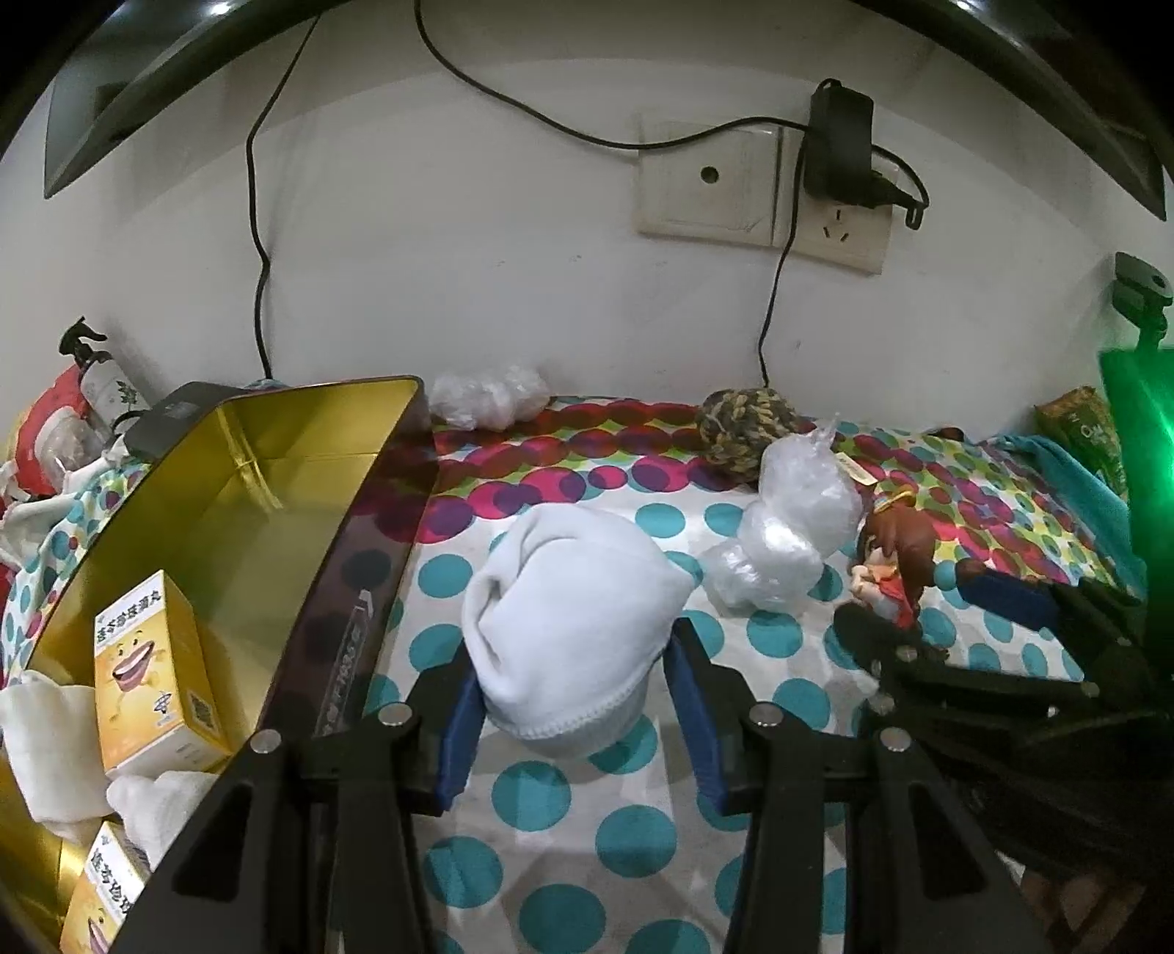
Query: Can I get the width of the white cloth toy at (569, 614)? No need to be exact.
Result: Around 5 cm
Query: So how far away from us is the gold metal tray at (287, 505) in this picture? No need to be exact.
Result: Around 22 cm
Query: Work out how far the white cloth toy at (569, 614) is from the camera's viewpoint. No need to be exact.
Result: Around 10 cm
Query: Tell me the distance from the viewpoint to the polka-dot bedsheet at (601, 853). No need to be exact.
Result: Around 11 cm
